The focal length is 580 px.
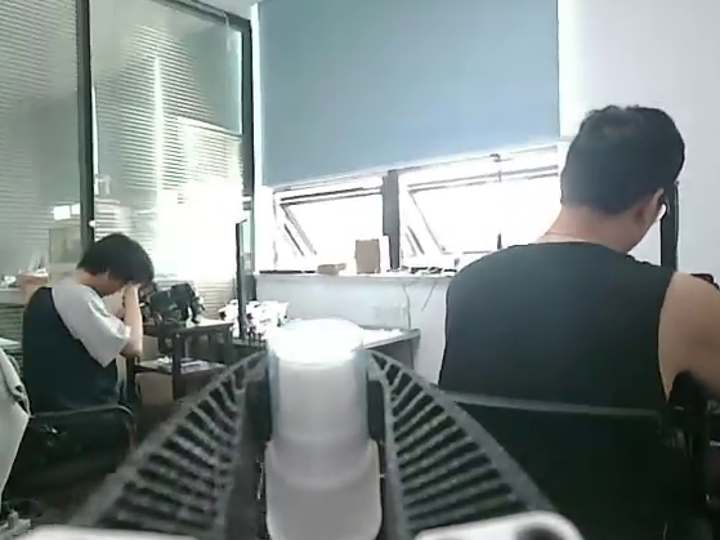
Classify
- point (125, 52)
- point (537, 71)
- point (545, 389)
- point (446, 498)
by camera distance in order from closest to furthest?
point (446, 498) < point (545, 389) < point (537, 71) < point (125, 52)

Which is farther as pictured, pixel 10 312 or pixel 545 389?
pixel 10 312

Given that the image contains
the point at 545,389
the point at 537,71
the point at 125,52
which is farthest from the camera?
the point at 125,52

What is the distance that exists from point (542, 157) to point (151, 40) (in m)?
2.108

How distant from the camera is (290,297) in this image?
307.9 centimetres

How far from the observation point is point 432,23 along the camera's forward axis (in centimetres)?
244.0

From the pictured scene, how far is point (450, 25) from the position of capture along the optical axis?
2.387m

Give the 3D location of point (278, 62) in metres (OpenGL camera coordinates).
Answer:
(-0.425, 1.087, -3.050)

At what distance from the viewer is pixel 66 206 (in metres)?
2.801

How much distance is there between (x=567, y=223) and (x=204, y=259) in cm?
257.6

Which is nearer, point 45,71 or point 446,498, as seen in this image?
point 446,498

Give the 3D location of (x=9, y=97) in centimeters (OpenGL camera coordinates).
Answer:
(-159.6, 78.7, -264.8)

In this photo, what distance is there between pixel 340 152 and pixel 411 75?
50.7 centimetres

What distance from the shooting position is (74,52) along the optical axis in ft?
9.217

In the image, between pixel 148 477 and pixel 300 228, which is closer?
pixel 148 477

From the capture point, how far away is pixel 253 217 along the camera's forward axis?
3306 mm

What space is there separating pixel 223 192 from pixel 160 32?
88.9 cm

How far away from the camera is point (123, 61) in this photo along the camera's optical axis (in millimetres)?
2957

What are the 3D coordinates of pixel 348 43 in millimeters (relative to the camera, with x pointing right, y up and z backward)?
(-55, 1066, -2736)

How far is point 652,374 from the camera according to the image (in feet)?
2.756

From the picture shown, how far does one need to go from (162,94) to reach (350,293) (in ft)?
4.813

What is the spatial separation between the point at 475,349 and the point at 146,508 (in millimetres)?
889

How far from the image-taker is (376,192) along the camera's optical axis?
2724 mm
